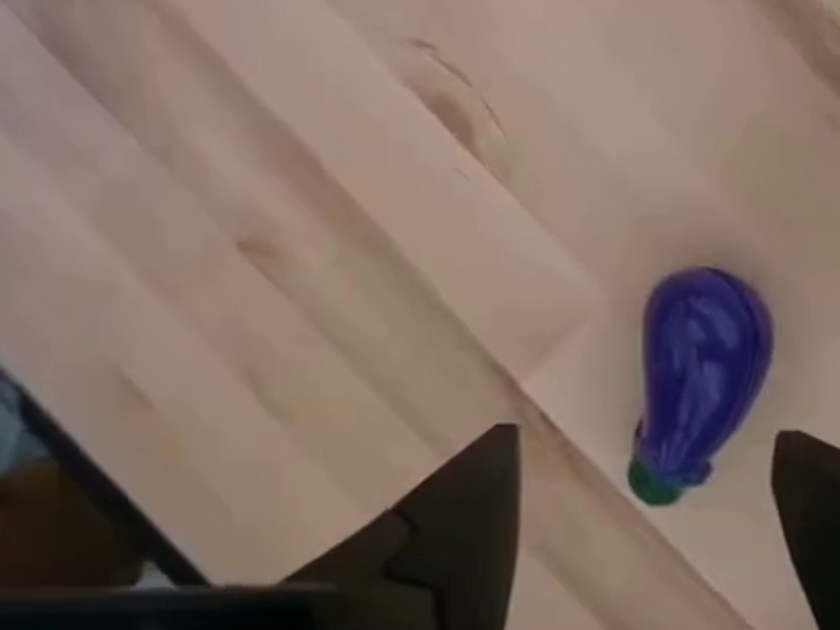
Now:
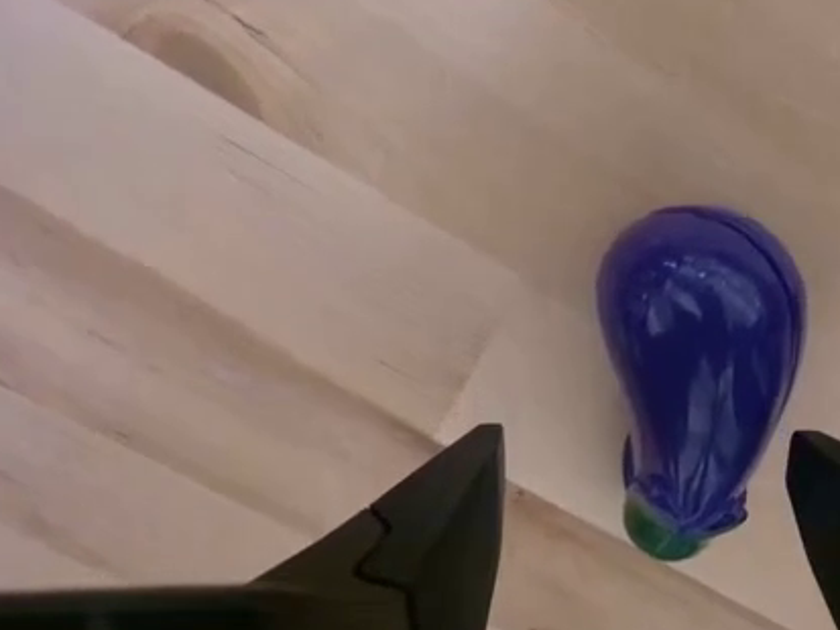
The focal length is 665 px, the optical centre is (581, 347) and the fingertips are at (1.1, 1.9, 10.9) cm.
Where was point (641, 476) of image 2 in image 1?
[644, 443]
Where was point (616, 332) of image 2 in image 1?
[648, 341]
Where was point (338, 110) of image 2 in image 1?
[523, 163]
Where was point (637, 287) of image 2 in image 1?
[668, 314]
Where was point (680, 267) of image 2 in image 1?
[697, 307]
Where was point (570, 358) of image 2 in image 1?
[620, 350]
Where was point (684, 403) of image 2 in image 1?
[678, 400]
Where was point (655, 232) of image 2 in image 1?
[688, 281]
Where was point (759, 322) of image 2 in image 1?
[734, 353]
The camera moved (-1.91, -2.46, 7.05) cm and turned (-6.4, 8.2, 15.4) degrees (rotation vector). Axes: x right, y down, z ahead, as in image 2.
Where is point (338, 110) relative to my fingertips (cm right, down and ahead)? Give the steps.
In image 1: (523, 163)
Lens distortion: small
With the camera's turn undone = (523, 163) rotated by (6.4, -8.2, -15.4) degrees = (361, 111)
Disparity in x = 361 − 338 = 23 px
Pixels from centre = 361 − 581 = -220 px
Depth = (focal length × move right − pixels from centre × move ahead) / disparity = (665 × (-1.91) − (-220) × 7.05) / 23 = (-1270.15 − (-1551)) / 23 = 280.85 / 23 = 12.2 cm
Right of the camera = (x − centre x) × depth / focal length = (338 − 581) × 12.2 / 665 = -4.5 cm
Down from the camera = (y − centre y) × depth / focal length = (110 − 347) × 12.2 / 665 = -4.3 cm
From the fingertips = (right, down, depth) − fingertips = (-4.5, -4.3, 12.2) − (1.1, 1.9, 10.9) = (-5.6, -6.2, 1.3) cm
Between the fingers? no
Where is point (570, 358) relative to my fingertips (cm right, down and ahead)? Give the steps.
In image 1: (620, 350)
Lens distortion: small
With the camera's turn undone = (620, 350) rotated by (6.4, -8.2, -15.4) degrees = (515, 278)
Disparity in y = 278 − 358 = -80 px
Pixels from centre = 278 − 347 = -69 px
Depth = (focal length × move down − pixels from centre × move ahead) / disparity = (665 × (-2.46) − (-69) × 7.05) / (-80) = (-1635.9 − (-486.45)) / (-80) = -1149.45 / (-80) = 14.4 cm
Right of the camera = (x − centre x) × depth / focal length = (570 − 581) × 14.4 / 665 = -0.2 cm
Down from the camera = (y − centre y) × depth / focal length = (358 − 347) × 14.4 / 665 = 0.2 cm
From the fingertips = (right, down, depth) − fingertips = (-0.2, 0.2, 14.4) − (1.1, 1.9, 10.9) = (-1.3, -1.7, 3.5) cm
Between the fingers? no
